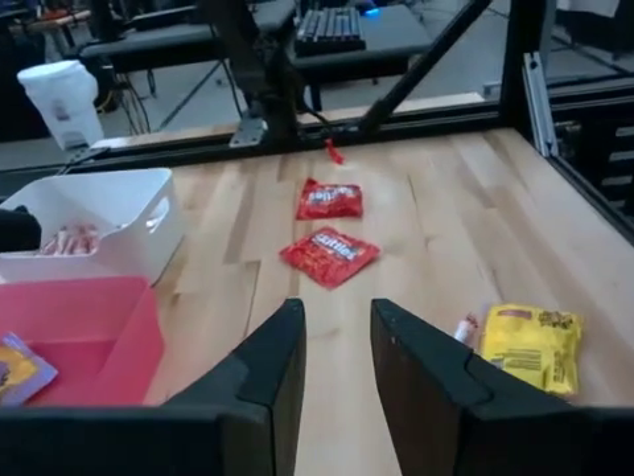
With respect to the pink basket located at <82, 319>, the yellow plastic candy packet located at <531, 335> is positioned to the right in the frame.
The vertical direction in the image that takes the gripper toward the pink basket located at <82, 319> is down.
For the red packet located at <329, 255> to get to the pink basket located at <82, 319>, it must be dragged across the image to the left.
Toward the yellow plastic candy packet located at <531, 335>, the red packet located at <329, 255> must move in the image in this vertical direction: down.
